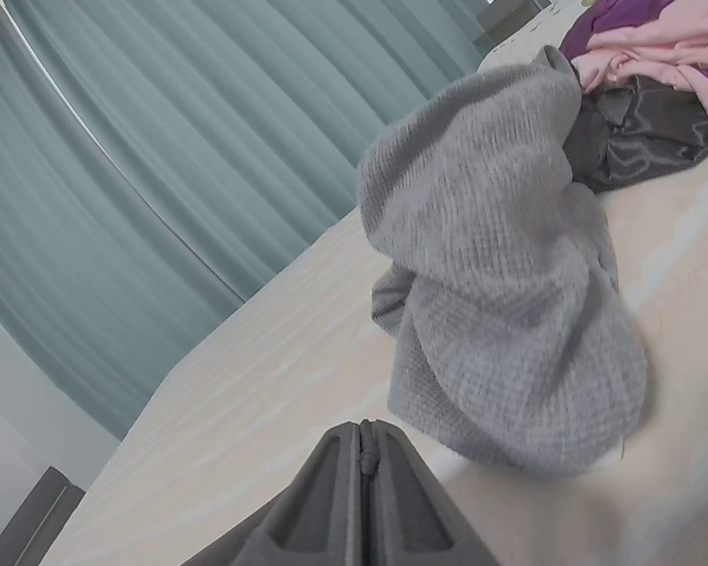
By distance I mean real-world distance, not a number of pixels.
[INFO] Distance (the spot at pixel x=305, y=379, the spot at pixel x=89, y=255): 178.9 centimeters.
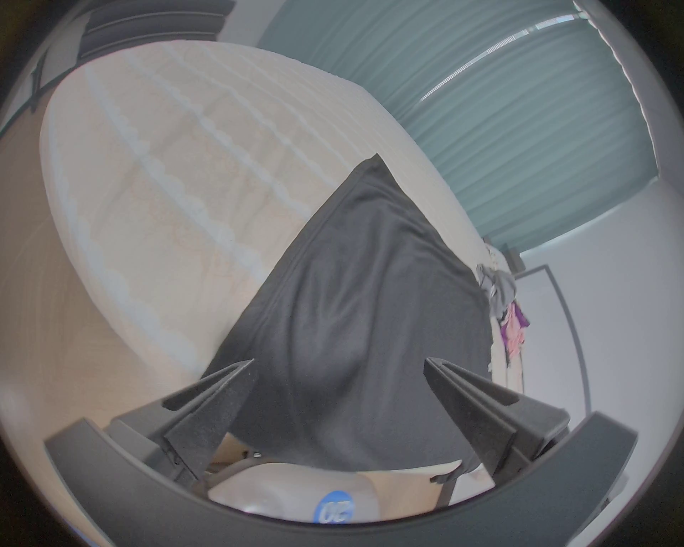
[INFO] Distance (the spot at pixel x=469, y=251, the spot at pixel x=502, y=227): 133.4 centimeters.
